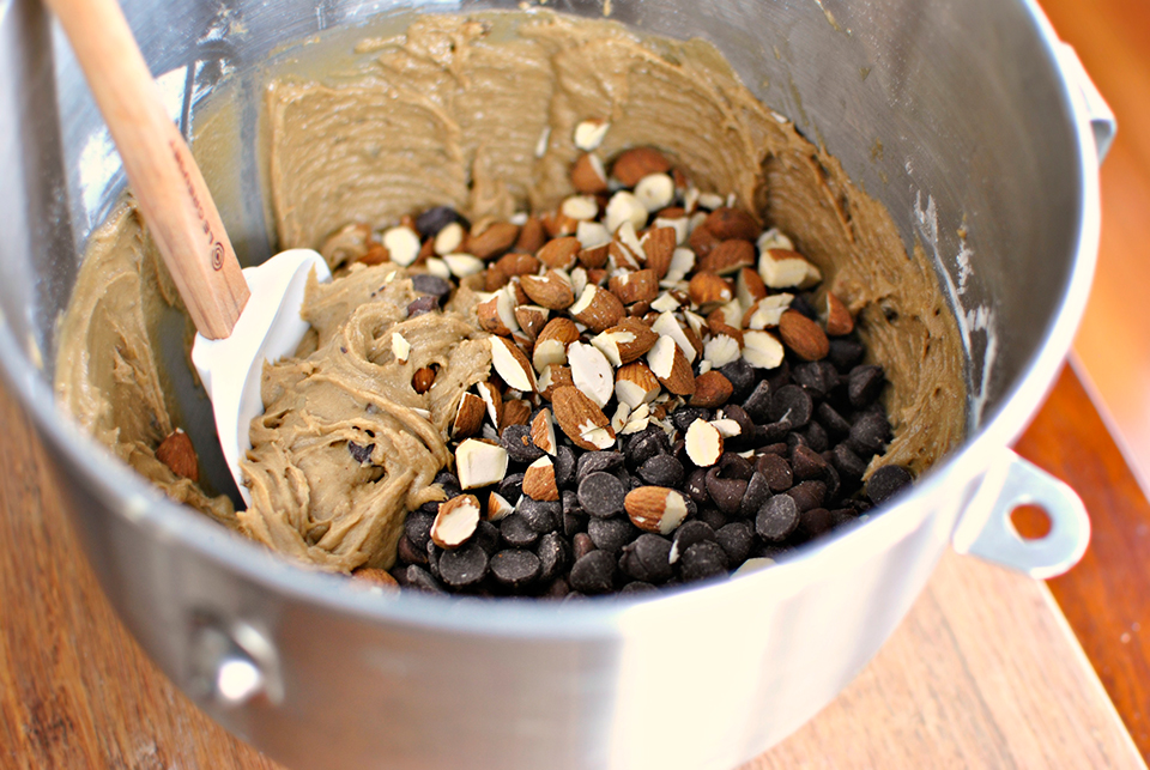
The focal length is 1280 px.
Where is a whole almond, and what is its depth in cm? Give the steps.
Location: (655, 509)
Endpoints: (623, 504), (689, 514)
Apparent size = √((689 - 623)² + (514 - 504)²) = 67 px
Real size ≈ 1.6 cm
Distance = focal length · real size / apparent size = 1280 · 1.6 / 67 = 30.6 cm
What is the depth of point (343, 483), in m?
0.318
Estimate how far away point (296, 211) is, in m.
0.365
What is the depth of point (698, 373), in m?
0.346
